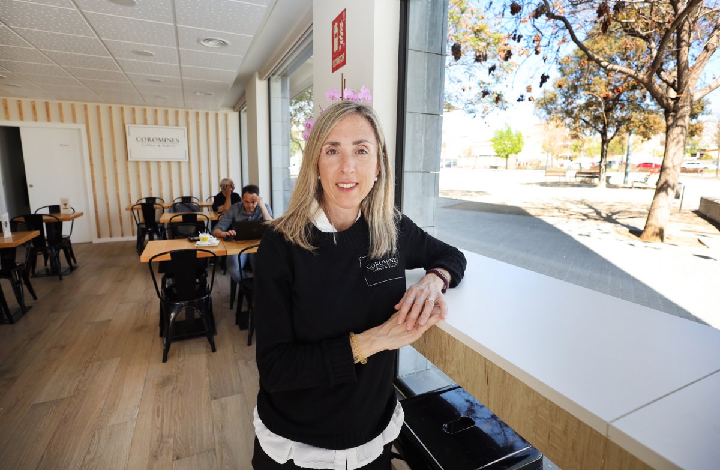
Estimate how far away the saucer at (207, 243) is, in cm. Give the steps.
Edge pixels: (195, 245), (220, 241)
Actual size ≈ 25.8 cm
Size in the image = √((220 - 195)² + (245 - 241)²) = 25 px
Focal length ≈ 370 px
Distance from the camera = focal length × actual size / size in the image = 370 × 25.8 / 25 = 381.8 cm
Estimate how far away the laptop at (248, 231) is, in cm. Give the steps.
Edge pixels: (233, 228), (268, 226)
Actual size ≈ 38.4 cm
Size in the image = √((268 - 233)² + (228 - 226)²) = 35 px
Distance from the camera = focal length × actual size / size in the image = 370 × 38.4 / 35 = 405.9 cm
